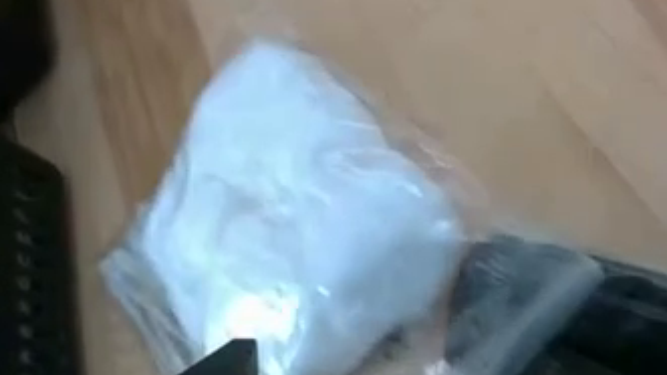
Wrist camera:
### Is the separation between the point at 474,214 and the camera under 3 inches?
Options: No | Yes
No

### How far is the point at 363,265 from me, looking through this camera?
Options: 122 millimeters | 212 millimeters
122 millimeters

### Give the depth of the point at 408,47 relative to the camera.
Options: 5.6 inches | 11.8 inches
5.6 inches

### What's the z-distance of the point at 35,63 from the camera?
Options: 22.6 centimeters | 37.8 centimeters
22.6 centimeters

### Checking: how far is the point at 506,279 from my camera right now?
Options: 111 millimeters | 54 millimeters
111 millimeters

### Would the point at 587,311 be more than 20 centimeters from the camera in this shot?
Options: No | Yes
No

